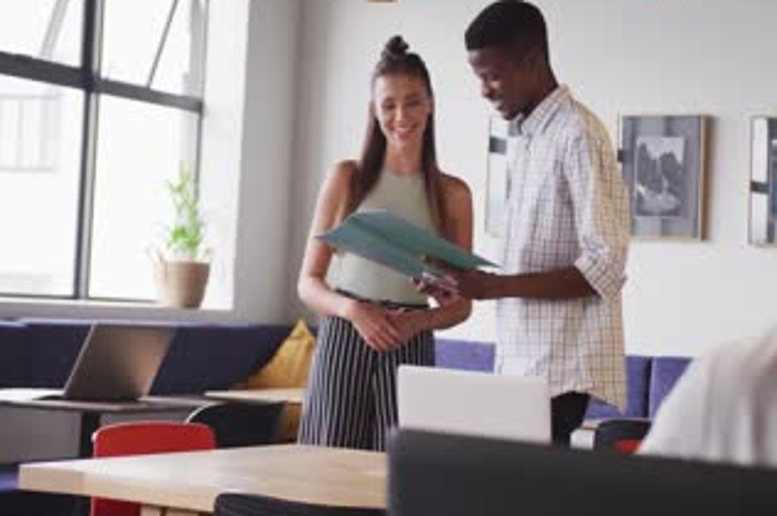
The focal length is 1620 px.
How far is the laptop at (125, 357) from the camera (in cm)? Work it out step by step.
Endpoints: (63, 396), (175, 329)
Actual span ≈ 42.1 cm
Span in the image = √((175 - 63)² + (396 - 329)²) = 131 px
Depth = focal length · actual span / span in the image = 1620 · 42.1 / 131 = 520.6 cm
